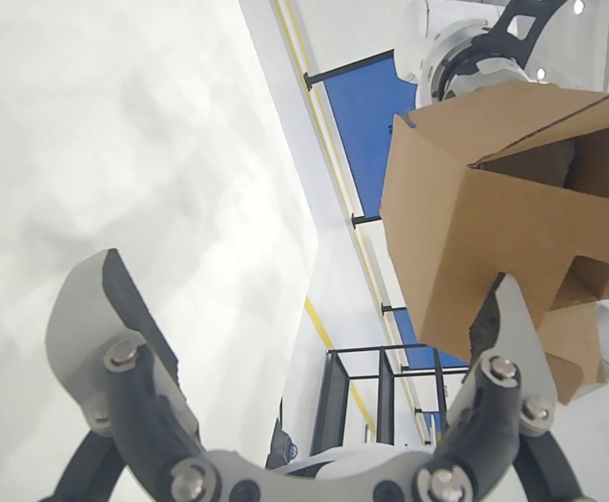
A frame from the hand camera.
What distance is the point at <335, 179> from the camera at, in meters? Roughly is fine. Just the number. 3.32
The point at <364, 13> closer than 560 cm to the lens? Yes
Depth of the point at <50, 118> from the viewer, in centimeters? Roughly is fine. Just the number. 22
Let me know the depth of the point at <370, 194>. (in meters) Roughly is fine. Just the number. 3.51
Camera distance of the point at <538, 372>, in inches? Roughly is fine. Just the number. 3
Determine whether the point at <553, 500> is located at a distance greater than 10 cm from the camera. No
